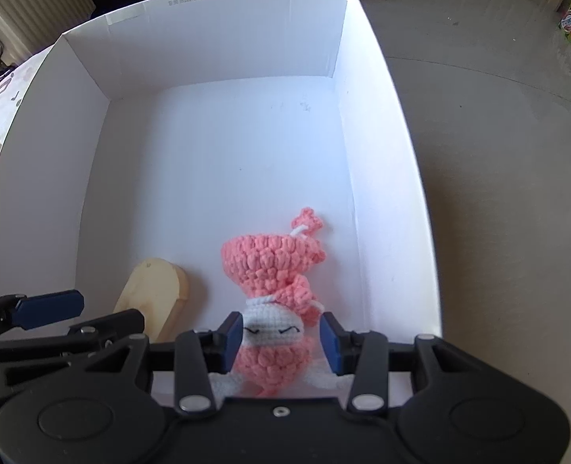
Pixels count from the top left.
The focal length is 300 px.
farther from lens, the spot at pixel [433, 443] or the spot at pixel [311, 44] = spot at pixel [311, 44]
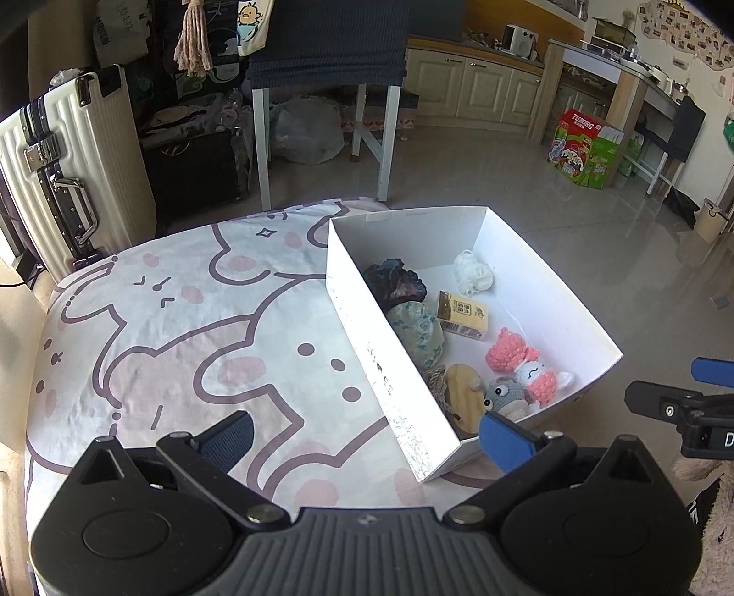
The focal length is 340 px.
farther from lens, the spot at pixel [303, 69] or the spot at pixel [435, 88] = spot at pixel [435, 88]
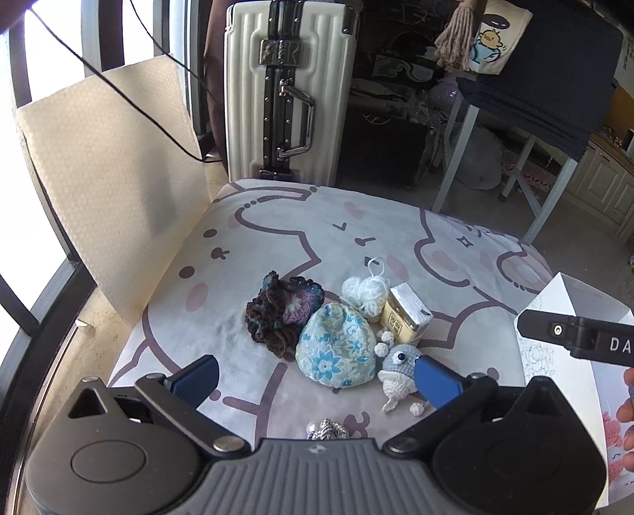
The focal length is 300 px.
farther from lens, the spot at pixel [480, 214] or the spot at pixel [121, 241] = spot at pixel [480, 214]
